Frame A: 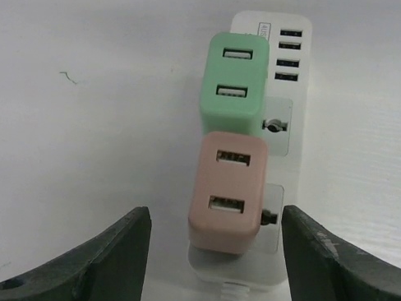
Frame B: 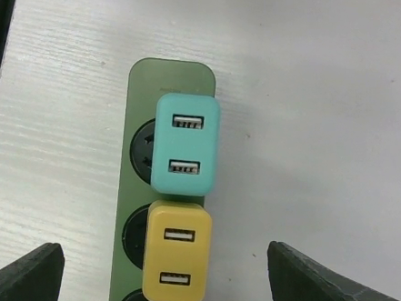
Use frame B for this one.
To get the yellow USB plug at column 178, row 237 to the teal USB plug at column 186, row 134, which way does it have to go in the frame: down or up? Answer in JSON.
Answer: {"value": "up"}
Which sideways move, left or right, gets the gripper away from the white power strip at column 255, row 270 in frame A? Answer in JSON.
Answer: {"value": "left"}
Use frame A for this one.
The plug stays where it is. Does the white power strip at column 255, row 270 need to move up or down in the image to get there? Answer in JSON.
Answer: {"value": "up"}
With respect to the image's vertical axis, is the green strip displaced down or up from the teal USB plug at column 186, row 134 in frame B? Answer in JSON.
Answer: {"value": "up"}
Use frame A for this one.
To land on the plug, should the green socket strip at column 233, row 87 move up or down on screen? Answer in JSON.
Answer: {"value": "down"}
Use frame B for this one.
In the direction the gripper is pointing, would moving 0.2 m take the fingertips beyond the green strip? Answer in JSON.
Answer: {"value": true}
